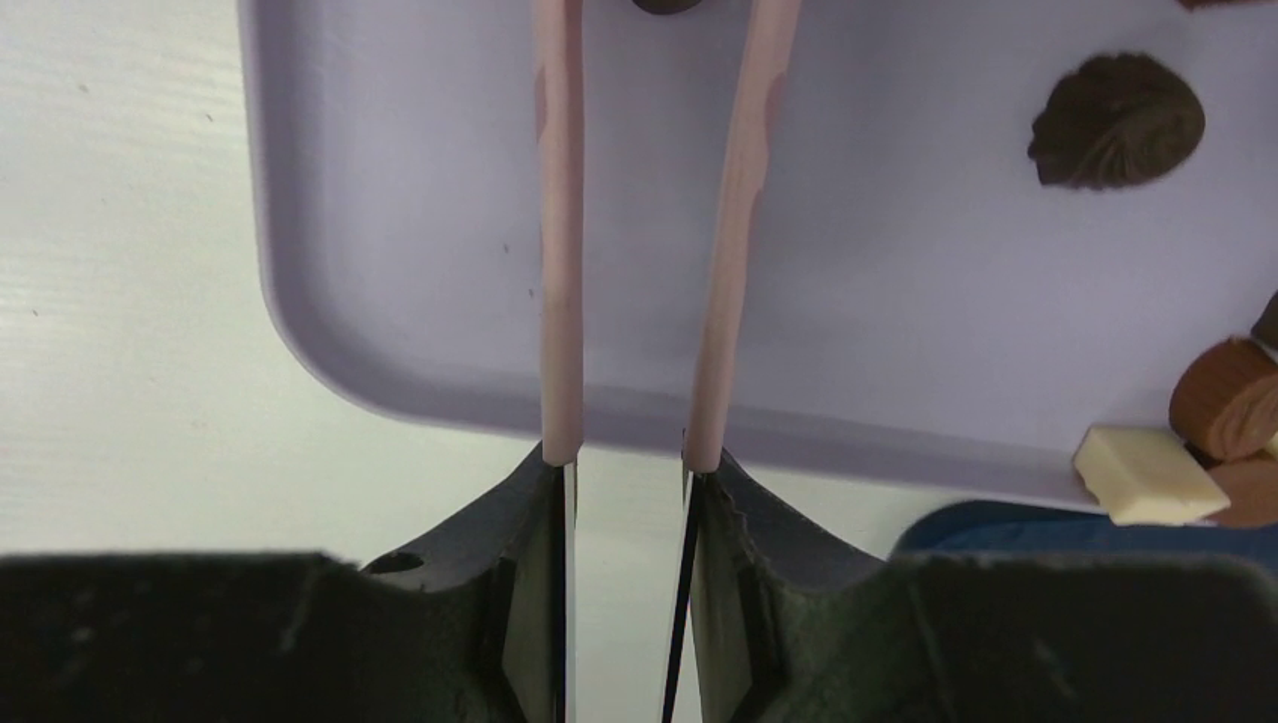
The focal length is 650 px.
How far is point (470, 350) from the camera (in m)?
0.162
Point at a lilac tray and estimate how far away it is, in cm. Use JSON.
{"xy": [987, 309], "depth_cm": 16.7}
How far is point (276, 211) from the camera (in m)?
0.131
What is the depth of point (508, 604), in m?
0.064
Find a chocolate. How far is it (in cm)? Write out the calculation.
Position in the image: (1120, 127)
Endpoints: (1116, 56), (1116, 187)
Apparent size = 187 - 56 = 131 px
Actual size ~ 2.6 cm
Depth = focal length * actual size / apparent size = 650 * 2.6 / 131 = 12.9 cm
